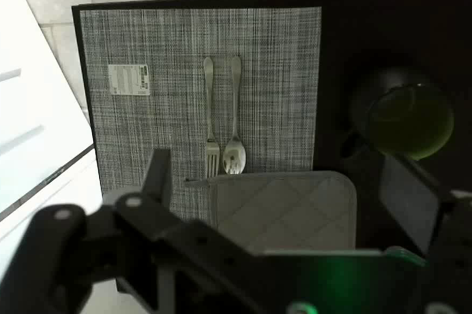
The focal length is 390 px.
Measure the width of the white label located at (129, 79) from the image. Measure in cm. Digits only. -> 6.3
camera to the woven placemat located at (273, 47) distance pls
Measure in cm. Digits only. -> 51.1
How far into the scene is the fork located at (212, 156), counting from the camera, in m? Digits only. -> 0.577
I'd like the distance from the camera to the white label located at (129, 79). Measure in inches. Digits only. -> 22.5
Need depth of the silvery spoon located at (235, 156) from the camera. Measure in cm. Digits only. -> 56.3
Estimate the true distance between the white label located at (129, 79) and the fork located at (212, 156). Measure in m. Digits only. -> 0.165
